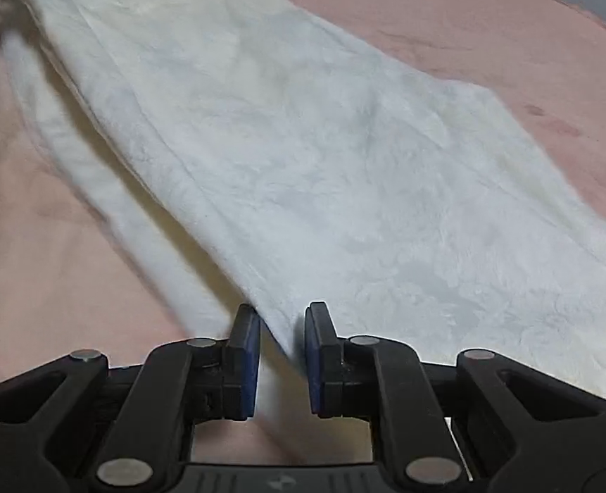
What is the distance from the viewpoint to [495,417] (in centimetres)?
7.2

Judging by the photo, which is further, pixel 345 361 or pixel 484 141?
pixel 484 141

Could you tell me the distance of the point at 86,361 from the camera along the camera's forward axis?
8.7 centimetres

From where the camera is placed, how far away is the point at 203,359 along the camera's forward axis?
9.8 centimetres

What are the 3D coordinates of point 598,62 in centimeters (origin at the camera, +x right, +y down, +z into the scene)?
(33.6, -19.9, 49.6)

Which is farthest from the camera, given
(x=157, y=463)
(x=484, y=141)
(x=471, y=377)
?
(x=484, y=141)

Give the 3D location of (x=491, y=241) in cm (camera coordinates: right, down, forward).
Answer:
(7.5, -0.1, 20.1)

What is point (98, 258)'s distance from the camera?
0.603 ft

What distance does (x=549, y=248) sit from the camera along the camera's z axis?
0.667 feet

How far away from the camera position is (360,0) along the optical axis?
45.9 centimetres

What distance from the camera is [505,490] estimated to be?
56 mm

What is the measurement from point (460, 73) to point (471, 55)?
4.7 centimetres

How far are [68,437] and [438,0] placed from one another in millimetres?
558

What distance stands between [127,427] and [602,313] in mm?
184

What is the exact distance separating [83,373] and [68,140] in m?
0.148

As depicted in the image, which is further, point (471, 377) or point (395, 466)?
point (471, 377)

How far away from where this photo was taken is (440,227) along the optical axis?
0.202m

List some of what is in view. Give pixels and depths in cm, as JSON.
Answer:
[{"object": "pink bed", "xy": [463, 3], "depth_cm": 51.8}]
